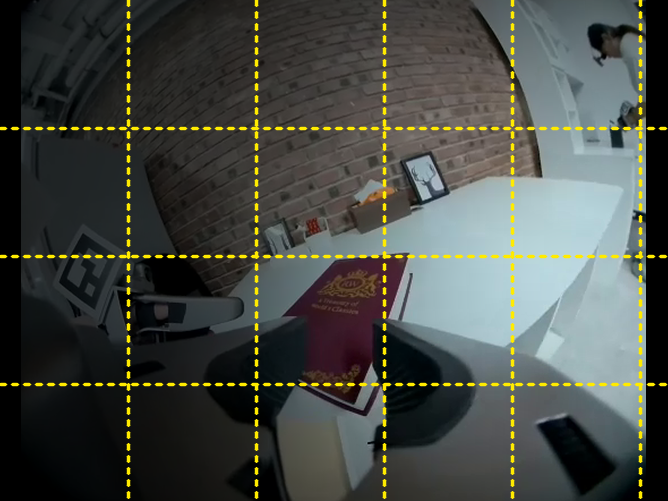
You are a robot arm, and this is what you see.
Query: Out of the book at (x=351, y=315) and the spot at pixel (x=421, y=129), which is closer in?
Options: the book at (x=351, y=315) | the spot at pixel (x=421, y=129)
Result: the book at (x=351, y=315)
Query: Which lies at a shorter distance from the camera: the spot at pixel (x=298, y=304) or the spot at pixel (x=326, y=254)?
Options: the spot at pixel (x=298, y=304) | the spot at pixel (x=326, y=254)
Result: the spot at pixel (x=298, y=304)
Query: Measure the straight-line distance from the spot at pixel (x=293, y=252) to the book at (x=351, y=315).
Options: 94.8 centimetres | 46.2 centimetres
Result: 46.2 centimetres
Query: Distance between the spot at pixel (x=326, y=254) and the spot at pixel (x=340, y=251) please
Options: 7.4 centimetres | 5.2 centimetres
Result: 5.2 centimetres
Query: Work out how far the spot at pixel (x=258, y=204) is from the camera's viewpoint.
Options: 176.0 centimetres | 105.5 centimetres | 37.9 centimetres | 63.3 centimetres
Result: 63.3 centimetres
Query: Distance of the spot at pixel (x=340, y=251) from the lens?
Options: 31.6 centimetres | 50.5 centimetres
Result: 50.5 centimetres
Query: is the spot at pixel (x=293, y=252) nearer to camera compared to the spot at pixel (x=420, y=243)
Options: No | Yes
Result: No
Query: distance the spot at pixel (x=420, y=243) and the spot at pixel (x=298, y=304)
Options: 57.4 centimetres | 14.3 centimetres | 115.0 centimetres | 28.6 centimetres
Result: 28.6 centimetres
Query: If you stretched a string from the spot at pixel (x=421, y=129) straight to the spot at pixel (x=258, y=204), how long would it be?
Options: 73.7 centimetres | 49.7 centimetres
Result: 73.7 centimetres
